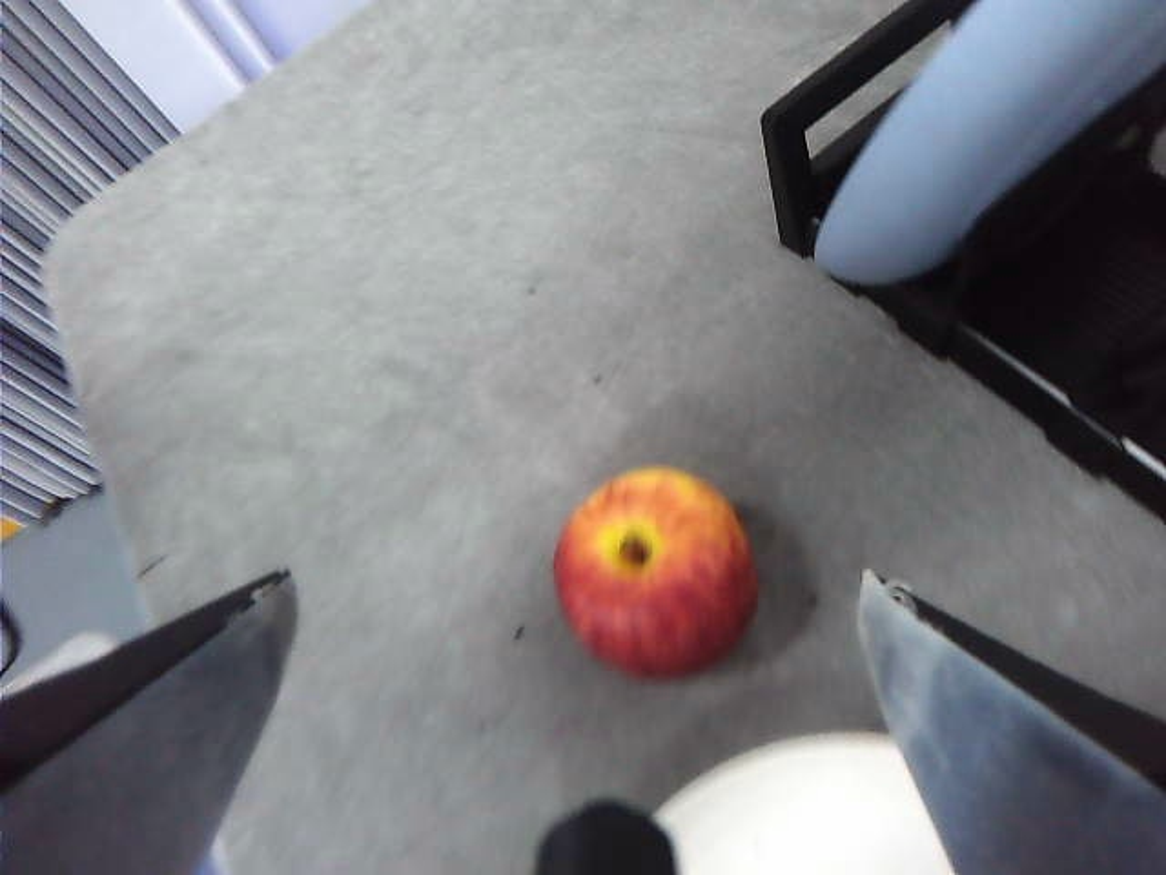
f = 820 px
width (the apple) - 2.6 inches
